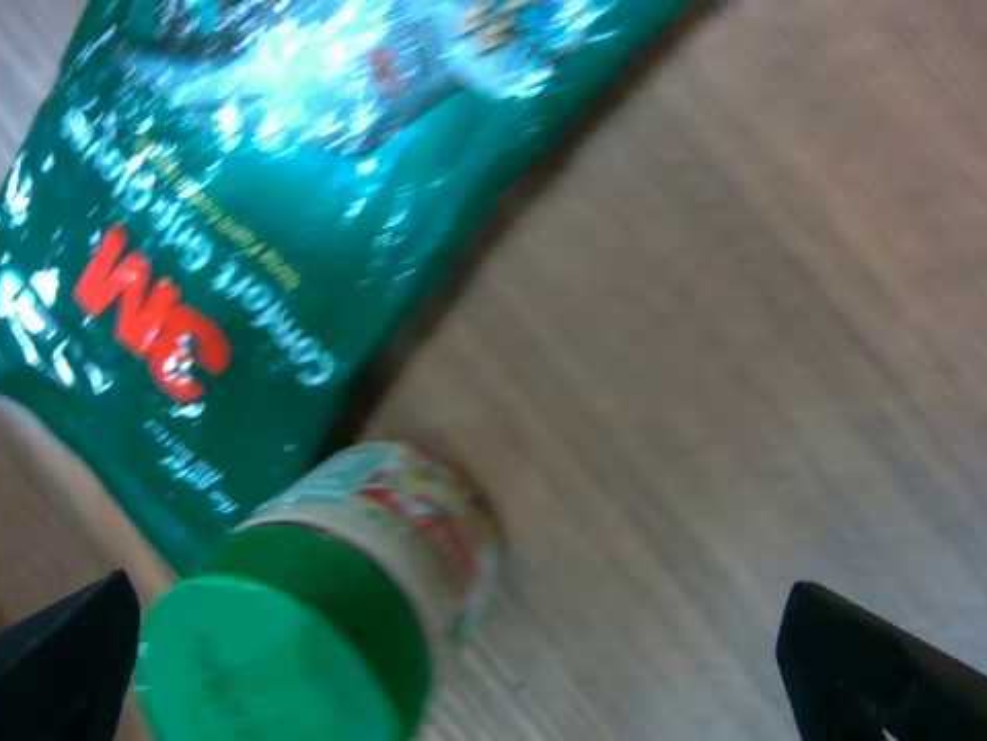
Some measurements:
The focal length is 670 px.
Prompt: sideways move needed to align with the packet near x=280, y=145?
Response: left by 0.048 m

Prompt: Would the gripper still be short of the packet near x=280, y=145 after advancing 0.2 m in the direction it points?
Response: no

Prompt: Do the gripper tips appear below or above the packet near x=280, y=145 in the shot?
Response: below

